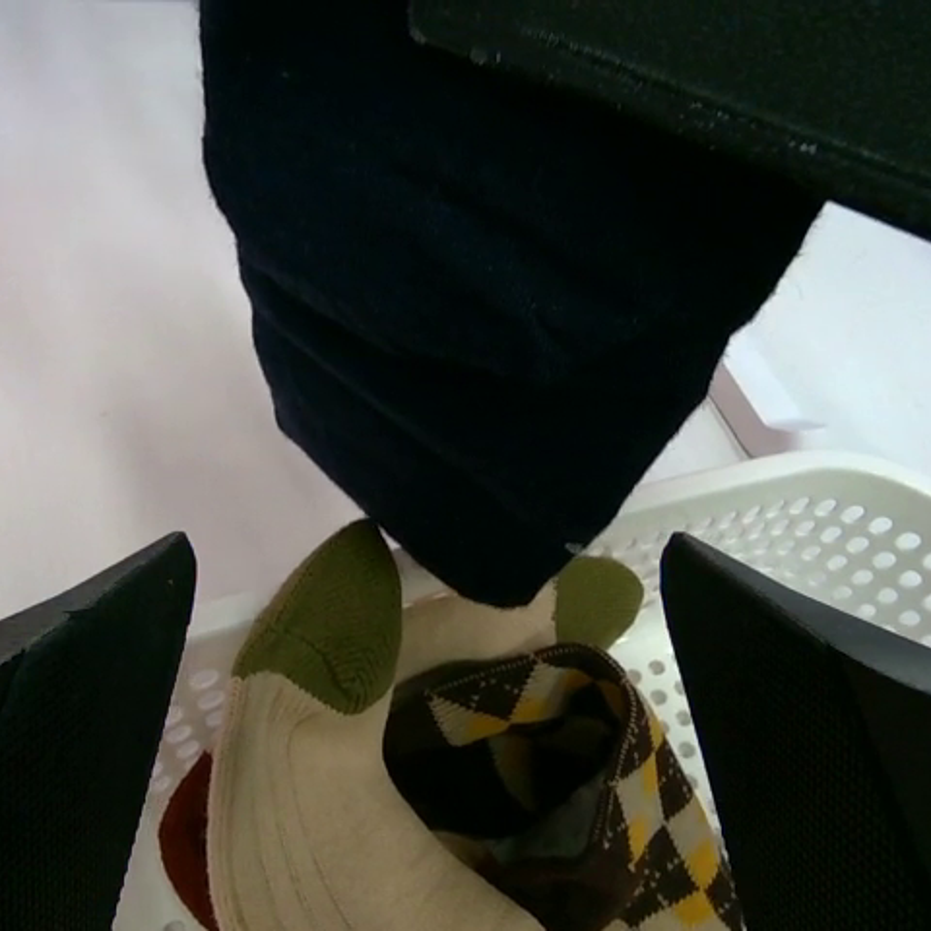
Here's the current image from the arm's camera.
Operator: Suppose a laser rangefinder on the camera measures both. Which reflection returns sooner, the olive-toed sock at (336, 631) or the navy sock at (481, 291)?
Robot: the navy sock
Operator: Taking horizontal pixel position as a number rising toward the right, does the navy sock at (481, 291) score higher than the olive-toed sock at (336, 631)?
Robot: yes
Operator: For which would a laser rangefinder at the camera measure a longer light flight time: the navy sock at (481, 291) or the olive-toed sock at (336, 631)?
Robot: the olive-toed sock
Operator: If paint floods the photo upward from the bottom, does the olive-toed sock at (336, 631) stay clear of it longer than the navy sock at (481, 291)?
Robot: no
Operator: If the wrist rolled 180 degrees so the camera is upside down, would the olive-toed sock at (336, 631) show up to the left or right of the navy sock at (481, 291)?
Robot: right
